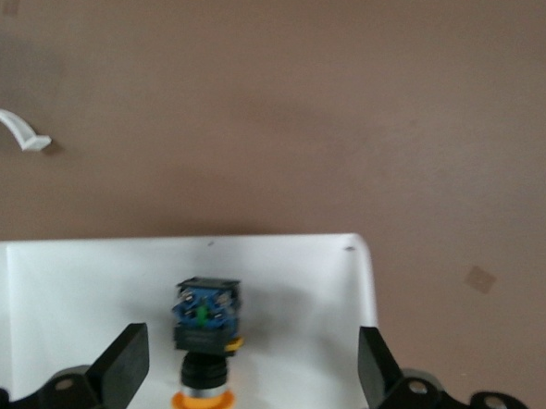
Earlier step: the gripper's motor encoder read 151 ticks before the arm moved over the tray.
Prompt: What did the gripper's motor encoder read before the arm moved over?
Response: 151 ticks

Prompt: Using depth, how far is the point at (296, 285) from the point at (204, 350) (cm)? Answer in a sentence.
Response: Taking depth into account, the point at (296, 285) and the point at (204, 350) are 7.1 centimetres apart.

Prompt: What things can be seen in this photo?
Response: White tray, blue-and-black device, curved white object, gripper fingers, brown surface

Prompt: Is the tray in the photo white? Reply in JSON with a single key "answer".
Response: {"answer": "yes"}

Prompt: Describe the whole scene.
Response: A white container sits on a plain brown surface, with a black device that has blue and green parts and an orange base in front of it or inside it. Two black gripper fingers reach in from the bottom of the view. Part of a curved white object shows at the left edge.

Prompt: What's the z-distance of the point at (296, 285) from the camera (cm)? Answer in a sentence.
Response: The z-distance from the camera to the point at (296, 285) is 23.9 centimetres.

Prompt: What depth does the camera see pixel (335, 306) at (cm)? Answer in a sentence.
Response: As far as I can tell, pixel (335, 306) is 23.6 centimetres from the camera.

